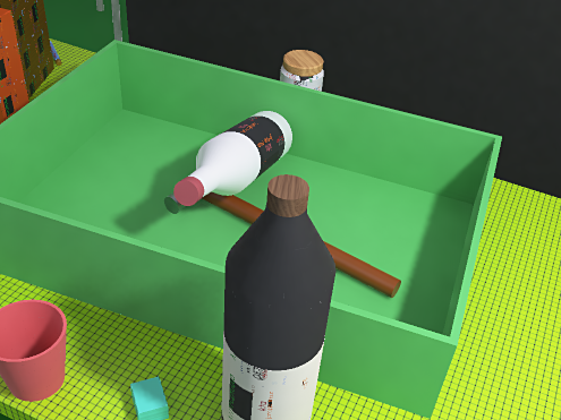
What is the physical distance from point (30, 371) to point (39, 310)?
70 mm

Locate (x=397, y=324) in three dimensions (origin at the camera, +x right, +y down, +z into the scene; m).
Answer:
(0.113, 0.110, 0.649)

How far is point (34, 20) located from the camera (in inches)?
44.21

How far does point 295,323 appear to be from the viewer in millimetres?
519

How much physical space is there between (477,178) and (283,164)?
28.8cm

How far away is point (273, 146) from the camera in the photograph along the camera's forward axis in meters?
0.941

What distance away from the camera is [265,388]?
0.569m

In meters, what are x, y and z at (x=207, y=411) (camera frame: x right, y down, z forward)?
(-0.075, 0.208, 0.698)

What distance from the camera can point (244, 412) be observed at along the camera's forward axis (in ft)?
1.972

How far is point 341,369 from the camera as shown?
0.711m

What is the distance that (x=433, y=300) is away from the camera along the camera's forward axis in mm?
840

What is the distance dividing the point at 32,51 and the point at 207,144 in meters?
0.452

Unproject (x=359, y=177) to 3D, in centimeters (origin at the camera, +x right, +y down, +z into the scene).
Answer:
(12.1, -5.0, 103.2)

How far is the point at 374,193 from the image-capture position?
1004 mm

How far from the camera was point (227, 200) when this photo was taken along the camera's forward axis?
92.8cm

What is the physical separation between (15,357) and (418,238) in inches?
20.79
